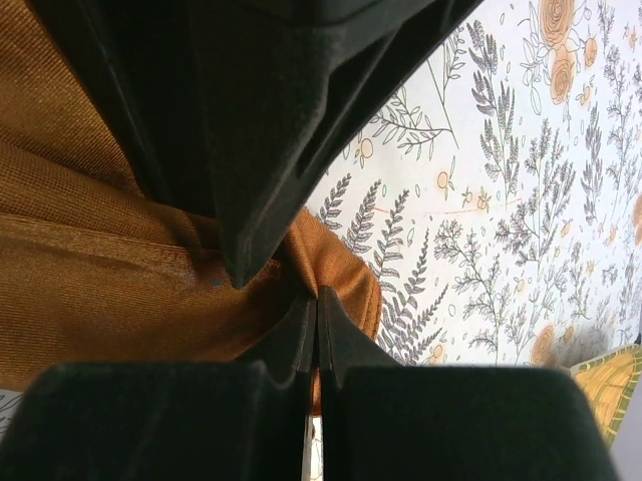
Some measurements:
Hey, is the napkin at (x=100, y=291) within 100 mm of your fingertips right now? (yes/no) Yes.
